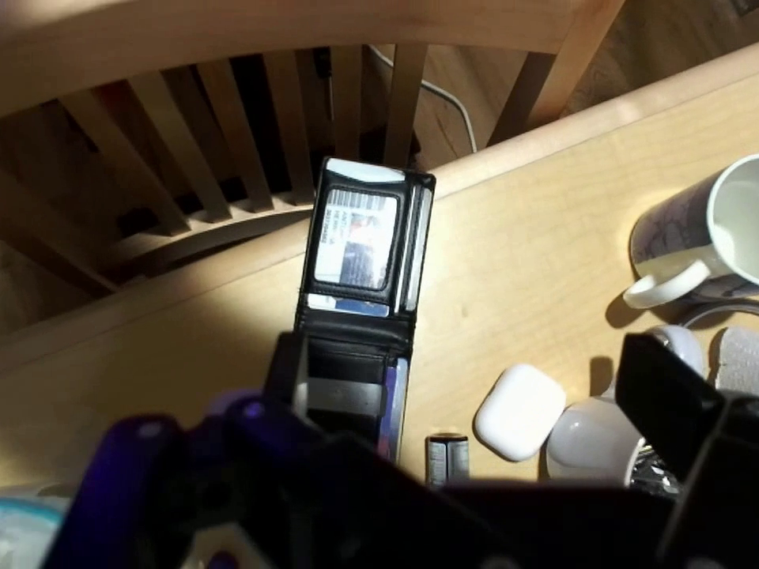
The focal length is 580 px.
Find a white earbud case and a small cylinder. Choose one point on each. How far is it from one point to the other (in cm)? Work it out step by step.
White earbud case: pixel (521, 412), depth ≈ 38.7 cm
Small cylinder: pixel (447, 458), depth ≈ 37.1 cm
Offset in the image plane ≈ 5.8 cm
Depth offset = 38.7 − 37.1 = 1.6 cm
Total distance = √(offset in the image plane² + depth offset²) = √(5.8² + 1.6²) = 6.0 cm
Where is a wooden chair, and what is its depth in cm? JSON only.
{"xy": [221, 32], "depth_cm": 34.9}
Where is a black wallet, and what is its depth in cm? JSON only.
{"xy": [356, 324], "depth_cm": 38.6}
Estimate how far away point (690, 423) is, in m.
0.13
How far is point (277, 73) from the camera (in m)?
0.41
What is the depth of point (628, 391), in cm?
15.3
